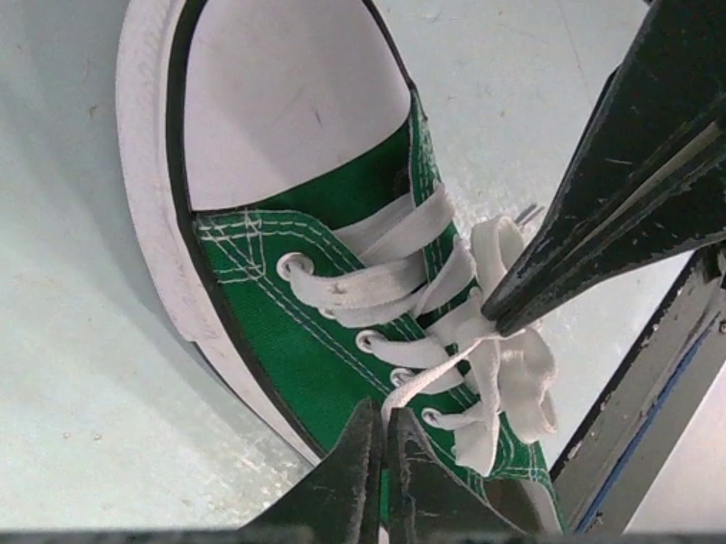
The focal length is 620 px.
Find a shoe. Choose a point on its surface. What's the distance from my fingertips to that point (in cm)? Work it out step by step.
Where the fingertips would meet: at (385, 417), depth ≈ 14.9 cm
Shoe: at (322, 279), depth ≈ 15.5 cm
Forward = object depth - fingertip depth = 15.5 - 14.9 = 0.6 cm
Right of the fingertips ≈ -1.6 cm
Down from the fingertips ≈ -3.4 cm
Distance = √(forward² + right² + down²) = √(0.6² + (-1.6)² + (-3.4)²) = 3.8 cm
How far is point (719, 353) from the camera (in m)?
0.482
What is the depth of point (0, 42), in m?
0.140
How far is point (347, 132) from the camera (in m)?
0.156
